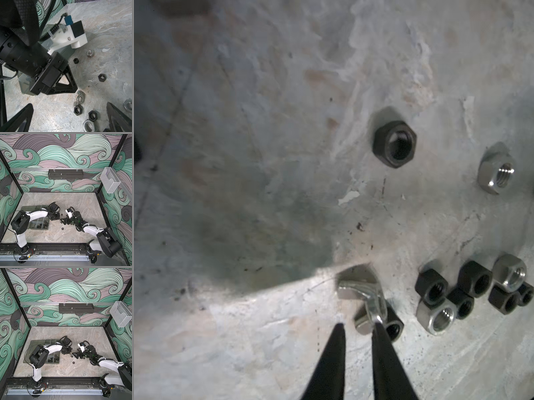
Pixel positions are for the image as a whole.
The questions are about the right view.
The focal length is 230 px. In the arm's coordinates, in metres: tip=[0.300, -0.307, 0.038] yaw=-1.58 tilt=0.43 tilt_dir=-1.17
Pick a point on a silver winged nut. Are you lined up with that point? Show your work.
Silver winged nut: pixel (360, 294)
Spot straight below the gripper: (337, 295)
Gap right in the picture ≈ 0.011 m
Gap up in the picture ≈ 0.001 m
Picture right, in the arm's axes = (cos(yaw), sin(yaw)) = (cos(-1.58), sin(-1.58)) = (-0.009, -1.000)
Picture up, in the arm's axes = (-sin(yaw), cos(yaw)) = (1.000, -0.009)
Move = gap right × picture right + gap up × picture up = 0.011 × (-0.009, -1.000) + 0.001 × (1.000, -0.009) = (0.001, -0.011) m
New position = tip + move = (0.300, -0.307) + (0.001, -0.011) = (0.301, -0.318) m
Length of the move = √(0.001² + (-0.011)²) = 0.011 m
Lined up (within 0.02 m)? 0.011 < 0.02, so yes
